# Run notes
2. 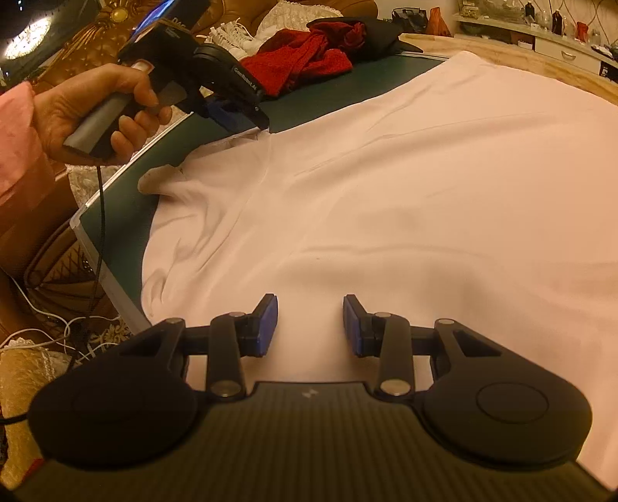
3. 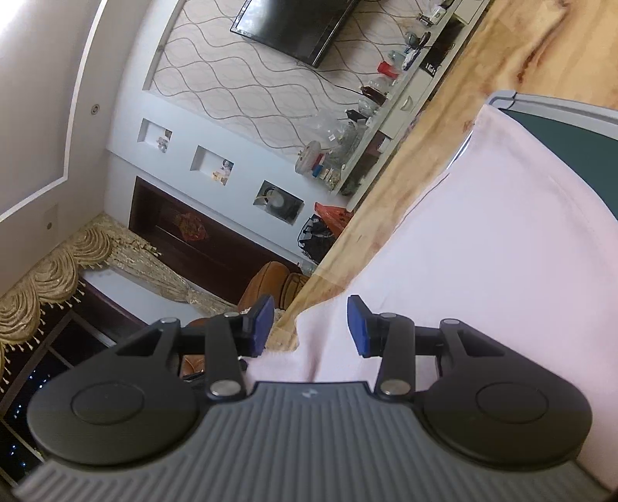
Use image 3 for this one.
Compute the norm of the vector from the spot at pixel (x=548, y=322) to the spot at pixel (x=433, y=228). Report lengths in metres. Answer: 0.131
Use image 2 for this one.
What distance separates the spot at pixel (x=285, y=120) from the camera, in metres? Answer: 0.371
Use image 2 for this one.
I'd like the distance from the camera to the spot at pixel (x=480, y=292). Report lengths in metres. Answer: 0.166
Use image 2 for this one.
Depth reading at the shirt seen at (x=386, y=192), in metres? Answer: 0.242
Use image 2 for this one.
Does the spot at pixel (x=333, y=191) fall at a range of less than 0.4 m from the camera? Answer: yes
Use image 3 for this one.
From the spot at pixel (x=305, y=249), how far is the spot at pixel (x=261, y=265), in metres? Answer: 0.626
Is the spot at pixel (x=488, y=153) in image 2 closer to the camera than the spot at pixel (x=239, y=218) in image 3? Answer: yes
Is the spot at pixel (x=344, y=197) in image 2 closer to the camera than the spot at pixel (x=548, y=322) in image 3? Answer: no
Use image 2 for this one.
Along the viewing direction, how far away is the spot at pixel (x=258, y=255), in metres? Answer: 0.228
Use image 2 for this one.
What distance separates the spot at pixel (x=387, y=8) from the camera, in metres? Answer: 1.665
